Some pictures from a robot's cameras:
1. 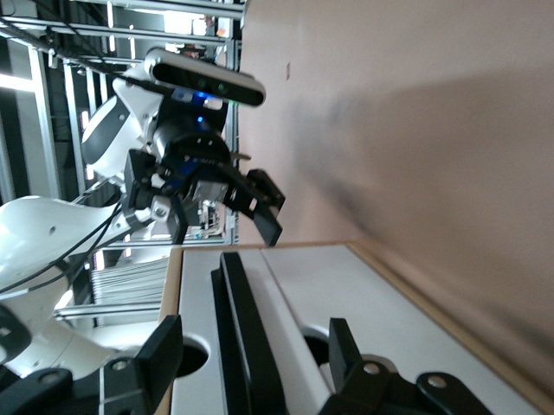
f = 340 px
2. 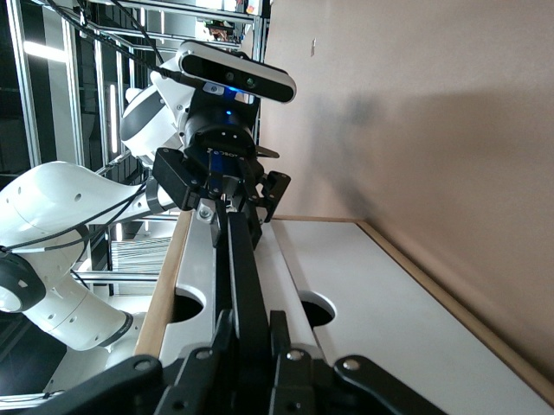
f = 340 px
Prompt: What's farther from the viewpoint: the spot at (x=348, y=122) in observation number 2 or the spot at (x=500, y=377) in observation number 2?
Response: That would be the spot at (x=348, y=122) in observation number 2.

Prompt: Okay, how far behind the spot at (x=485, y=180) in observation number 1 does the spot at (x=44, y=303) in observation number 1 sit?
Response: About 33.9 centimeters.

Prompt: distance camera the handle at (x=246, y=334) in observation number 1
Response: It's roughly 16.5 centimeters from the lens.

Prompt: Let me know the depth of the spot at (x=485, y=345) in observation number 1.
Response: Its depth is about 21.4 centimeters.

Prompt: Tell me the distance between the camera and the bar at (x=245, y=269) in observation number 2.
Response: Depth: 17.2 centimeters.

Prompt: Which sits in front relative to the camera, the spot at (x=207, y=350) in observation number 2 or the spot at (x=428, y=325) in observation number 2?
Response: Closer: the spot at (x=207, y=350) in observation number 2

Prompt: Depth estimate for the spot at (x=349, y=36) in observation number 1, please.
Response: It's roughly 38.4 centimeters from the lens.

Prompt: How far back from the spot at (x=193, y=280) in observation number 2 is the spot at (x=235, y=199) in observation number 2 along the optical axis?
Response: That's about 7.4 centimeters.

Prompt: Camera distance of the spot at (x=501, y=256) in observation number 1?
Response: Estimated at 20.1 centimeters.

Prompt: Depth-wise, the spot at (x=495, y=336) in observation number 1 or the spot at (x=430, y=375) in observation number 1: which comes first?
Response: That would be the spot at (x=430, y=375) in observation number 1.

